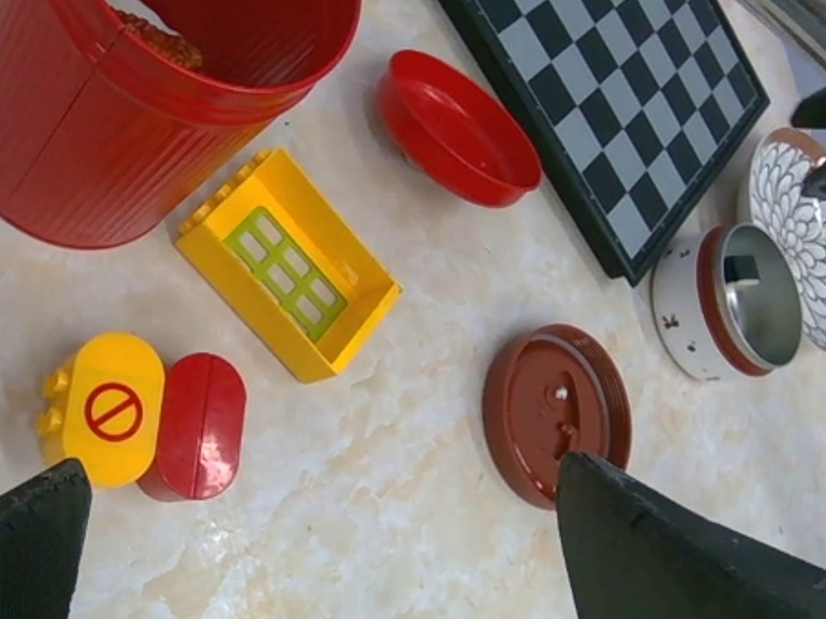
For the fingertips to be even with the tall red cup, the arm must advance 14.2 cm.
The left-right offset of the red bowl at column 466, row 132 with respect to the end effector is 8.7 cm to the right.
With respect to the gripper tips, the lateral displacement of the tall red cup is 7.5 cm to the left.
The yellow block at column 95, row 430 lies roughly 18.5 cm from the fingertips.
To bring the tool in line with the red block at column 192, row 472, nudge it left.
The red bowl lies at roughly 49.6 cm from the camera.
